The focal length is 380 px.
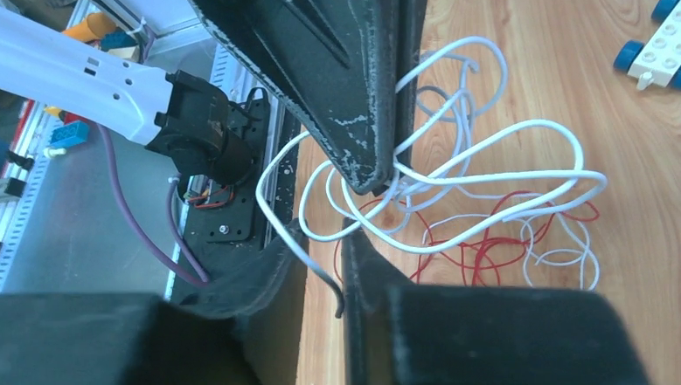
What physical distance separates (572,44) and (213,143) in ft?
1.28

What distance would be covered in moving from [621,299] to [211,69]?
591 mm

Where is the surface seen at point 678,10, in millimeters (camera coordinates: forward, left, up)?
(335, -304, 164)

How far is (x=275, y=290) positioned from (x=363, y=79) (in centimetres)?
5.8

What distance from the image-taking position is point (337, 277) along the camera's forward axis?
398 mm

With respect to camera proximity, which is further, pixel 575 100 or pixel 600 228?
pixel 575 100

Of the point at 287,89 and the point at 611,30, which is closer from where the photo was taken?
the point at 287,89

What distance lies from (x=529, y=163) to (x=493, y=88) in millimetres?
96

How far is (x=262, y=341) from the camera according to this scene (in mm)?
65

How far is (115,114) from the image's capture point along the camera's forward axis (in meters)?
0.33

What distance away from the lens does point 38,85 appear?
294mm

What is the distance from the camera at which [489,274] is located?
0.34m

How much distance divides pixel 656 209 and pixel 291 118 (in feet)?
1.31

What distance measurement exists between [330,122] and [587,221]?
0.32 meters

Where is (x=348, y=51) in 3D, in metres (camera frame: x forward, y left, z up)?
(0.099, -0.002, 0.038)

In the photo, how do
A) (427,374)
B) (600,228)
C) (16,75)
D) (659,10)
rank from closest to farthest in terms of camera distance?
(427,374) < (16,75) < (600,228) < (659,10)

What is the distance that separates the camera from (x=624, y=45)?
0.35 meters

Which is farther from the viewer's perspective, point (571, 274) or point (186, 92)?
point (186, 92)

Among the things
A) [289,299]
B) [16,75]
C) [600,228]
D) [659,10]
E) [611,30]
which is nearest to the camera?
[289,299]

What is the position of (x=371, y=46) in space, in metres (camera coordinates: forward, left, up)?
(0.094, -0.008, 0.037)

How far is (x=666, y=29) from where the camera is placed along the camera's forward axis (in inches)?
13.20

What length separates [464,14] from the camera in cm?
45.6

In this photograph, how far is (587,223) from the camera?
0.33 m
